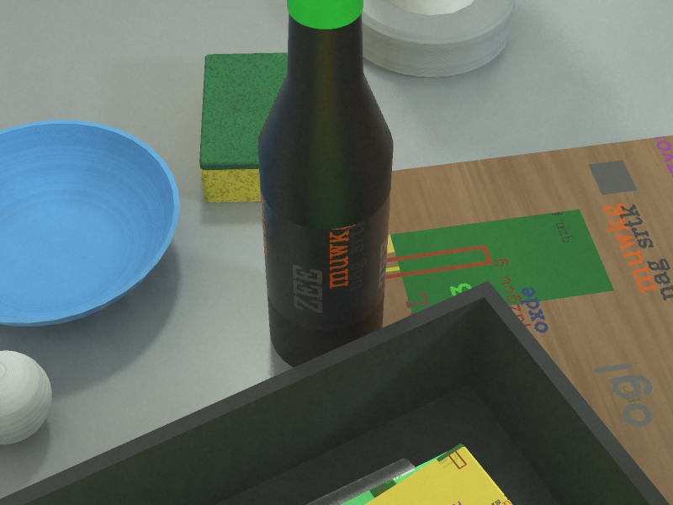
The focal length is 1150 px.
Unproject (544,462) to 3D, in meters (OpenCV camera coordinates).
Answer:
(0.098, 0.099, 0.541)

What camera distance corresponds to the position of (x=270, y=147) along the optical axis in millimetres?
492

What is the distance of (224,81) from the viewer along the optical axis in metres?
0.69

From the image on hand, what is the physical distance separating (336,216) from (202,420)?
0.344ft

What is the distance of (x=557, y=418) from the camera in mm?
512

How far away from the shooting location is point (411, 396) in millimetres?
566

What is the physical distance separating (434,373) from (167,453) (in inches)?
5.58

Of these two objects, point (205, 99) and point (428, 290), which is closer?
point (428, 290)

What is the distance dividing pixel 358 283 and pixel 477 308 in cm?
5.7

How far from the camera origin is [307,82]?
1.515ft

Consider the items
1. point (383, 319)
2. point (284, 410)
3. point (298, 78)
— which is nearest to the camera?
point (298, 78)

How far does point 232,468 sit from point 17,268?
7.54 inches

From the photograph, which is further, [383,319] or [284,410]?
[383,319]

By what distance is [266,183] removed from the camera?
0.51m

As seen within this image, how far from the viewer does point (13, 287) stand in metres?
0.63

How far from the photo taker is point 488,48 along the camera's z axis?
73.9 centimetres

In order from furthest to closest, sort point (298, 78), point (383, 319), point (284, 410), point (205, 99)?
point (205, 99), point (383, 319), point (284, 410), point (298, 78)

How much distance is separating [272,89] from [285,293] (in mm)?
179

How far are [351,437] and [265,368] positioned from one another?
64 millimetres

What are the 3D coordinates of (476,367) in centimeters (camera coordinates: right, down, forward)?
(7.0, 5.7, 57.2)

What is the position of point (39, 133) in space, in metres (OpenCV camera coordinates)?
(-0.172, -0.069, 0.665)

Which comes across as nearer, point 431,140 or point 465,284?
point 465,284

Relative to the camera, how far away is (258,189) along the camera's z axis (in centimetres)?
66.5
